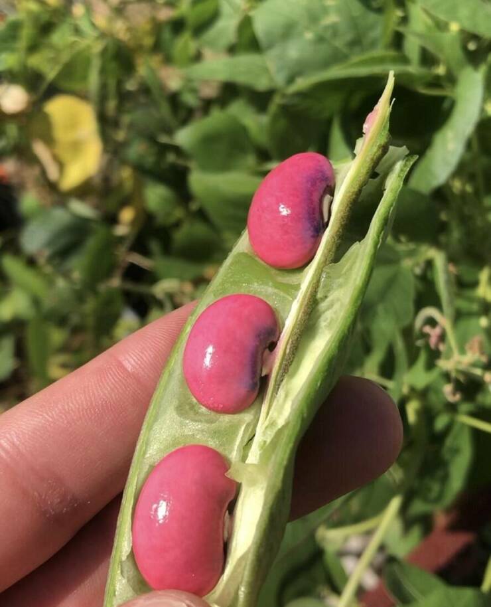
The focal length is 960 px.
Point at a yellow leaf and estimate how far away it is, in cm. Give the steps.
Pixel: (68, 139)
Edges: (58, 95), (77, 185)
Span in the image = √((77 - 58)² + (185 - 95)²) = 92 px
True span ≈ 5.5 cm
Depth = focal length × true span / span in the image = 960 × 5.5 / 92 = 57.4 cm
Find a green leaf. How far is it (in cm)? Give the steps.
Pixel: (450, 135)
Edges: (422, 192), (481, 71)
Span in the image = √((481 - 422)² + (192 - 71)²) = 135 px
True span ≈ 5.5 cm
Depth = focal length × true span / span in the image = 960 × 5.5 / 135 = 39.1 cm
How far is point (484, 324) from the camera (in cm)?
43.3
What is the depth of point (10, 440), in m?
0.444
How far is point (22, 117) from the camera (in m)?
0.541
